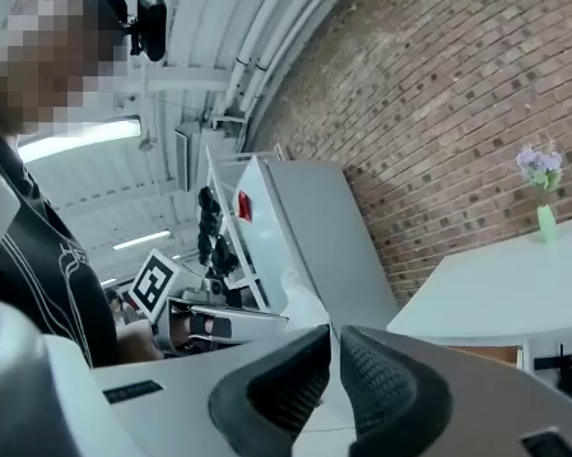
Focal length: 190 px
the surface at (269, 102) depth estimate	73 inches
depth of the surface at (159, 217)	160 inches
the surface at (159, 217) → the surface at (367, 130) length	176 inches
